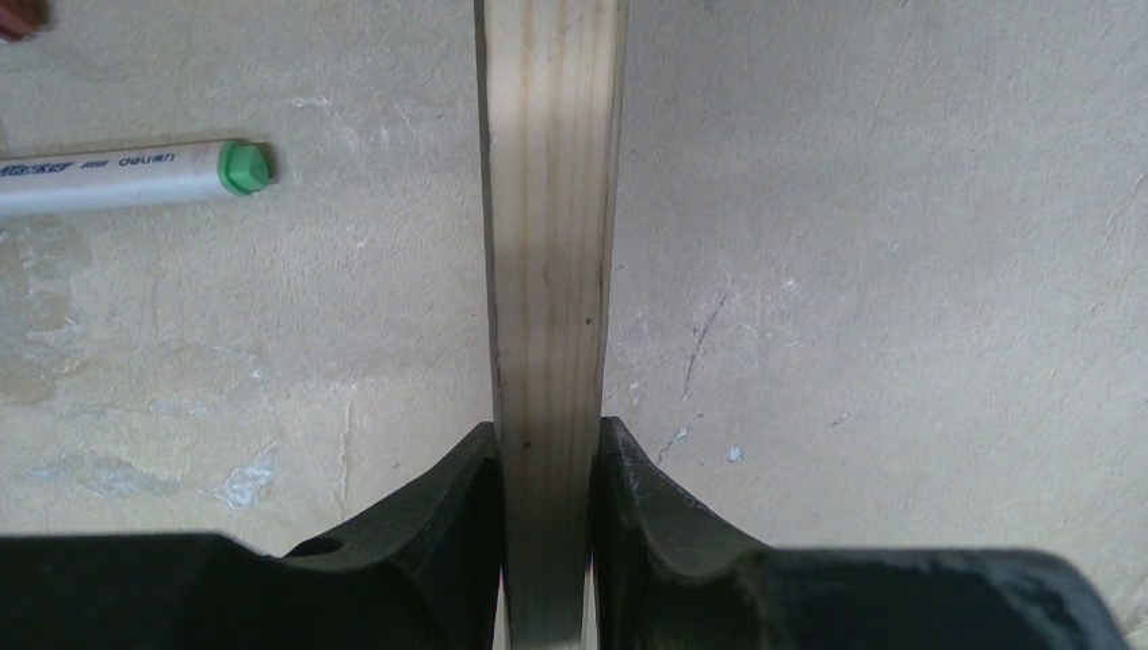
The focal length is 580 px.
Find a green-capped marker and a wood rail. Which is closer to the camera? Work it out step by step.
Green-capped marker: at (134, 174), depth ~ 13.2 cm
Wood rail: at (548, 203), depth ~ 7.1 cm
Compare the depths: 7.1 < 13.2
Closer: wood rail
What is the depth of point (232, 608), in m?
0.035
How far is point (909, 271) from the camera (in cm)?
17.5
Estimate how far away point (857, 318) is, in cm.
18.0
